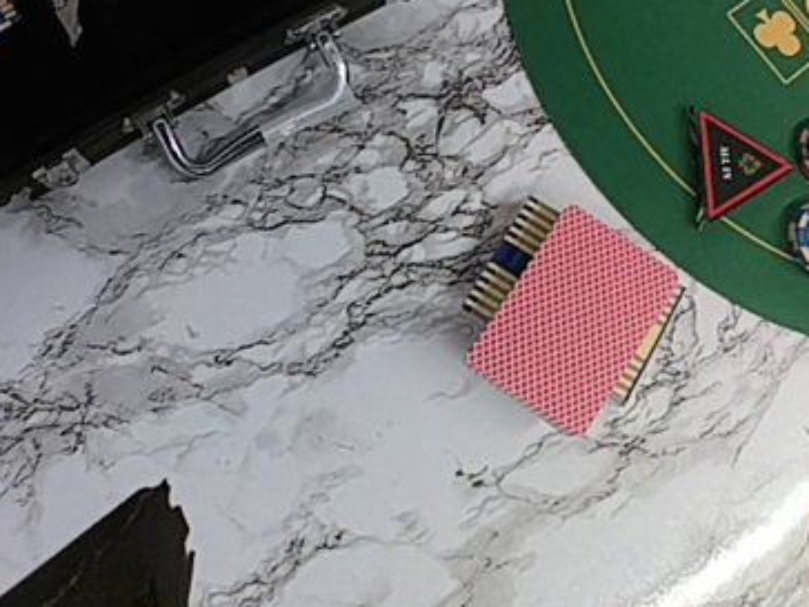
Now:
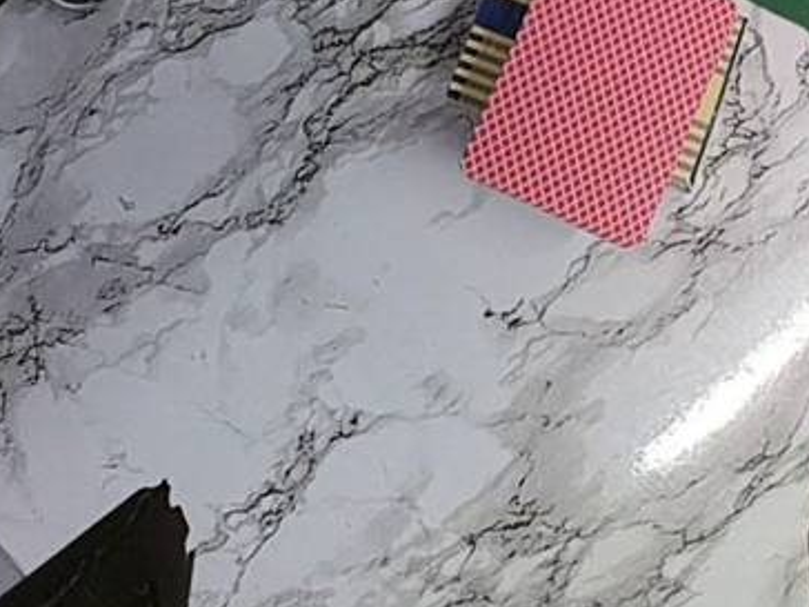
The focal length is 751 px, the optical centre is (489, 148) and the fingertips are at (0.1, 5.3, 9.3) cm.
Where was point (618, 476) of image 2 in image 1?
out of view
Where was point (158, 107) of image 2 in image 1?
[236, 267]
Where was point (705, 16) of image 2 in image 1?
[655, 282]
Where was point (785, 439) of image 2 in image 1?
out of view
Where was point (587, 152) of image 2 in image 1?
[556, 363]
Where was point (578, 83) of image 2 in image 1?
[558, 314]
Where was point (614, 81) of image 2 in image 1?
[583, 317]
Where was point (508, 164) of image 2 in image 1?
[499, 362]
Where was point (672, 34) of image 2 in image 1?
[629, 291]
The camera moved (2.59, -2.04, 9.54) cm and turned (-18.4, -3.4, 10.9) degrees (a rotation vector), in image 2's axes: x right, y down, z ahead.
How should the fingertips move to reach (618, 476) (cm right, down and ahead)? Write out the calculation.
In image 1: out of view, so can't triangulate
Estimated depth: about 26.6 cm
Right of the camera: about 5.0 cm
Down from the camera: about 12.6 cm
From the fingertips = (right, down, depth) - fingertips = (5.0, 12.6, 26.6) - (0.1, 5.3, 9.3) = (4.9, 7.3, 17.3) cm
Between the fingers? no
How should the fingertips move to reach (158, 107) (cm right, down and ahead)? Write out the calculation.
In image 1: (236, 267)
Lens distortion: too large to triangulate
Estimated depth: about 27.0 cm
Right of the camera: about -12.7 cm
Down from the camera: about -1.6 cm
From the fingertips = (right, down, depth) - fingertips = (-12.7, -1.6, 27.0) - (0.1, 5.3, 9.3) = (-12.8, -6.9, 17.7) cm
Between the fingers? no
